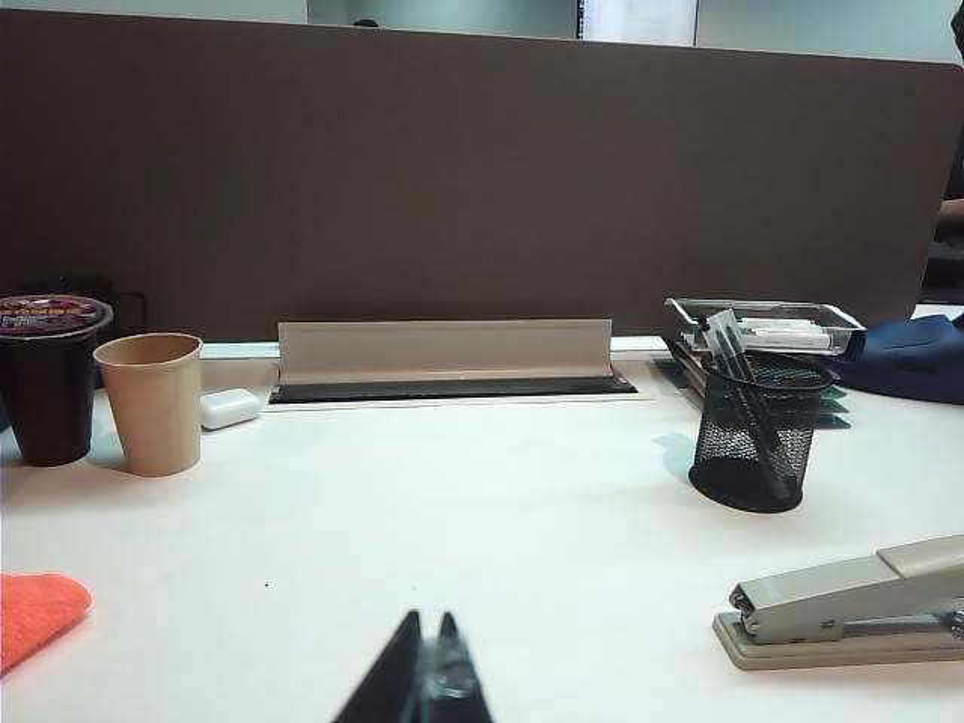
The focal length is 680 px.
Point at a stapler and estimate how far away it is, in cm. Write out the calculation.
Location: (889, 606)
Edge pixels: (837, 562), (842, 664)
Apparent span = √((842 - 837)² + (664 - 562)²) = 102 px
Physical span ≈ 5.1 cm
Depth = focal length × physical span / apparent span = 680 × 5.1 / 102 = 34.0 cm
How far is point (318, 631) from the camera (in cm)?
36.8
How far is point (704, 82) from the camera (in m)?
0.740
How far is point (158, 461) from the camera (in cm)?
51.8
